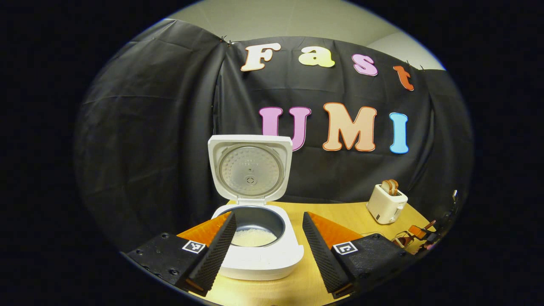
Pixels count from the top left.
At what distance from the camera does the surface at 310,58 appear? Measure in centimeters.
About 61.3 centimeters.
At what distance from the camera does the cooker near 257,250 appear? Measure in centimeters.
About 20.0 centimeters.
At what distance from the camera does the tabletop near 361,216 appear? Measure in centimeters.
About 50.7 centimeters.
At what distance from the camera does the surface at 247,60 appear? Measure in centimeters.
About 72.6 centimeters.
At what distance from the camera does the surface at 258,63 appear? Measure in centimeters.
About 71.3 centimeters.
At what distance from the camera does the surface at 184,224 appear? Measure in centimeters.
About 57.3 centimeters.
